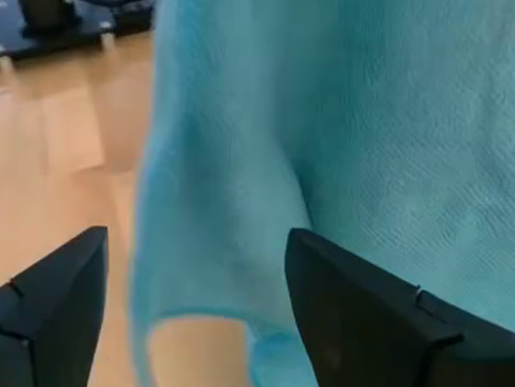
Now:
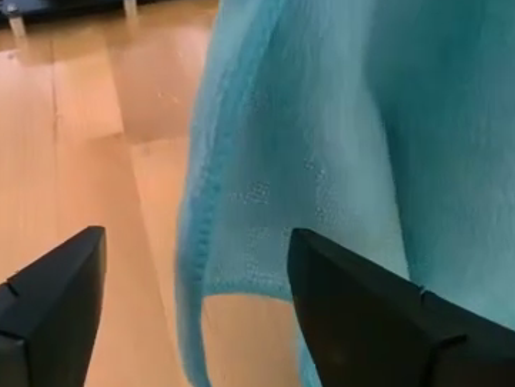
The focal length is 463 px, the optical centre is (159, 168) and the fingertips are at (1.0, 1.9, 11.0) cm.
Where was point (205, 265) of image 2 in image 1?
[155, 294]
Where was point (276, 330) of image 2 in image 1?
[224, 346]
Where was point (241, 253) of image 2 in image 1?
[188, 281]
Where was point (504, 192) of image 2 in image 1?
[389, 222]
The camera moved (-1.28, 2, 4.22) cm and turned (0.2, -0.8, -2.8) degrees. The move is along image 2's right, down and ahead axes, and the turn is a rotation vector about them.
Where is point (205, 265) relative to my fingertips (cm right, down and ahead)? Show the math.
Match in image 1: (155, 294)
Lens distortion: small
Without the rotation = (155, 294) rotated by (-0.2, 0.8, 2.8) degrees = (155, 296)
Shift in x = 155 - 205 = -50 px
Pixels from centre = 155 - 159 = -4 px
Depth = (focal length * move right - pixels from centre * move ahead) / shift = (463 * (-1.28) - (-4) * 4.22) / (-50) = (-592.64 - (-16.88)) / (-50) = -575.76 / (-50) = 11.5 cm
Right of the camera = (x - centre x) * depth / focal length = (205 - 159) * 11.5 / 463 = 1.1 cm
Down from the camera = (y - centre y) * depth / focal length = (265 - 168) * 11.5 / 463 = 2.4 cm
From the fingertips = (right, down, depth) - fingertips = (1.1, 2.4, 11.5) - (1.0, 1.9, 11.0) = (0.1, 0.5, 0.5) cm
Between the fingers? yes
